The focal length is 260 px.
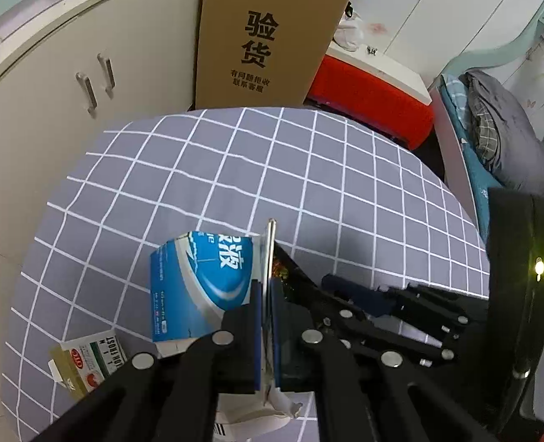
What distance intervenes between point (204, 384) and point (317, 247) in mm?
164

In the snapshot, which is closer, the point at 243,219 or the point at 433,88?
the point at 243,219

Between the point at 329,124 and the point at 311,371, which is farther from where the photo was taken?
the point at 329,124

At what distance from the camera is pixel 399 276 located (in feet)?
0.710

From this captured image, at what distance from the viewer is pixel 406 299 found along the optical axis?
13.2 cm

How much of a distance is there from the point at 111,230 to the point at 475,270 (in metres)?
0.399

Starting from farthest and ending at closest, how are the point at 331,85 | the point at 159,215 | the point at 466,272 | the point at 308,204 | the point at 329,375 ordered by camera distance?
the point at 331,85
the point at 466,272
the point at 308,204
the point at 159,215
the point at 329,375

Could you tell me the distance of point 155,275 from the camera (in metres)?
0.121

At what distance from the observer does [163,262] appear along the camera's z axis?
0.119 meters

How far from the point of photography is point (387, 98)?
1.120 m

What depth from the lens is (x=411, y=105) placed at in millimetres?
1103

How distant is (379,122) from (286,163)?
1.292 meters

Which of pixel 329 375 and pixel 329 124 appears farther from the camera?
pixel 329 124

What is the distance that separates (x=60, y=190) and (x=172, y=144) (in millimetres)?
114

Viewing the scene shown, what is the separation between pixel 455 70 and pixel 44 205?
6.355 ft

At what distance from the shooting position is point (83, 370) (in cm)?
9.6

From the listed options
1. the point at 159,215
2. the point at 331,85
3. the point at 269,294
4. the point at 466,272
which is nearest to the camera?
the point at 269,294

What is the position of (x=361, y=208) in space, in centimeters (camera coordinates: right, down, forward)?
(8.6, -1.2, 23.6)

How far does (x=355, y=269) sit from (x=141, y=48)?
0.674 metres

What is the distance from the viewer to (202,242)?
12.3cm

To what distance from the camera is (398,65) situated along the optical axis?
1158 mm

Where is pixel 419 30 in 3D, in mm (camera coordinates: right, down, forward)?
(849, -1075, 961)

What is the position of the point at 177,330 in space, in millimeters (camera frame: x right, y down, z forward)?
(-44, 51, 106)
